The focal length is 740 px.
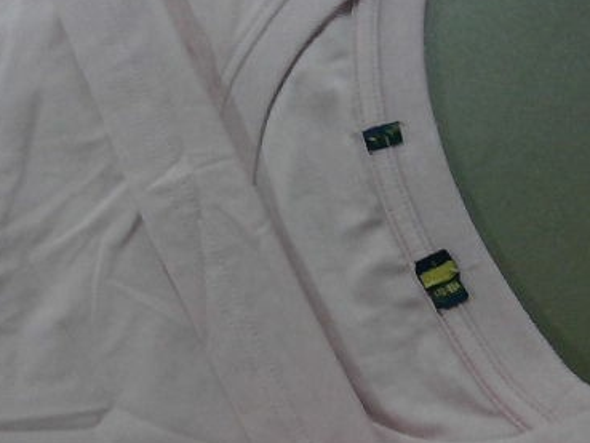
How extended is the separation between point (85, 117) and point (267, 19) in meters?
0.077

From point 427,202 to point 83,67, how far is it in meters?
0.136

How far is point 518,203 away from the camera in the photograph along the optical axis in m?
0.246

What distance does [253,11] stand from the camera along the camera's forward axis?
0.869 ft

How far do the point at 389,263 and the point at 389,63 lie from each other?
0.224 feet

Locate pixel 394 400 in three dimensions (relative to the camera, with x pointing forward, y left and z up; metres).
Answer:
(0.249, -0.033, -0.060)

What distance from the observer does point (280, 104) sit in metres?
0.261

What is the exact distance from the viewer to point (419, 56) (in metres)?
0.254

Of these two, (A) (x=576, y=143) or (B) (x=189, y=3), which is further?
(B) (x=189, y=3)

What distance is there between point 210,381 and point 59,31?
0.144 m

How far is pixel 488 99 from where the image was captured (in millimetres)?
250

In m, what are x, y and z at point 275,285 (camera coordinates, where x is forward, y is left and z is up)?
(0.258, 0.007, -0.022)

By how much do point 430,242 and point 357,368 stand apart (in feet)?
0.161

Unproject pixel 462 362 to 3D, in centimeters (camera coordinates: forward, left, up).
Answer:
(24.6, -5.5, -4.6)

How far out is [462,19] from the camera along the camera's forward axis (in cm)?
25.3

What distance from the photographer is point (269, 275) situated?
0.847 feet

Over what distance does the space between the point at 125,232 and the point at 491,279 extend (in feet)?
0.422

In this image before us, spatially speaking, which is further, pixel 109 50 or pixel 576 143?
pixel 109 50

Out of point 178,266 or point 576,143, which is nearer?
point 576,143

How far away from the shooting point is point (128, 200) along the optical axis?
26.8cm

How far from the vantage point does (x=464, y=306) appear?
0.809 ft
